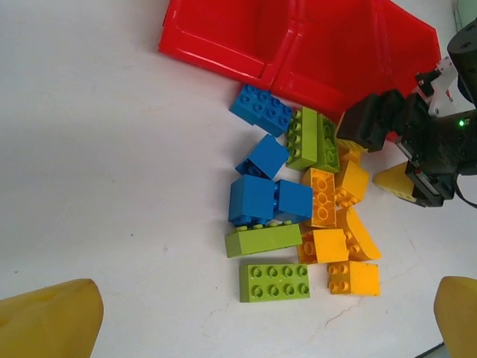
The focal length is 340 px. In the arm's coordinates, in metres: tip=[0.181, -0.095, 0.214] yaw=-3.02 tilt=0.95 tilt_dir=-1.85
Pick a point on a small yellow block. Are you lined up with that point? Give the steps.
Small yellow block: at (351, 278)
Going straight down, the gripper lands at: (141, 306)
Gap right in the picture ~ 0.188 m
Gap up in the picture ~ 0.027 m
Picture right, in the arm's axes = (cos(yaw), sin(yaw)) = (cos(-3.02), sin(-3.02)) = (-0.993, -0.121)
Picture up, in the arm's axes = (-sin(yaw), cos(yaw)) = (0.121, -0.993)
Move = gap right * picture right + gap up * picture up = 0.188 * (-0.993, -0.121) + 0.027 * (0.121, -0.993) = (-0.183, -0.050) m
Target = tip + move = (0.181, -0.095) + (-0.183, -0.050) = (-0.002, -0.145) m
Length of the move = sqrt((-0.183)**2 + (-0.050)**2) = 0.190 m
Lined up (within 0.02 m)? 0.190 >= 0.02, so no
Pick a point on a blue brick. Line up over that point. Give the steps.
Blue brick: at (266, 158)
Going straight down, the gripper lands at: (141, 306)
Gap right in the picture ~ 0.093 m
Gap up in the picture ~ 0.133 m
Picture right, in the arm's axes = (cos(yaw), sin(yaw)) = (cos(-3.02), sin(-3.02)) = (-0.993, -0.121)
Picture up, in the arm's axes = (-sin(yaw), cos(yaw)) = (0.121, -0.993)
Move = gap right * picture right + gap up * picture up = 0.093 * (-0.993, -0.121) + 0.133 * (0.121, -0.993) = (-0.076, -0.143) m
Target = tip + move = (0.181, -0.095) + (-0.076, -0.143) = (0.105, -0.238) m
Length of the move = sqrt((-0.076)**2 + (-0.143)**2) = 0.162 m
Lined up already (within 0.02 m)? 0.162 >= 0.02, so no
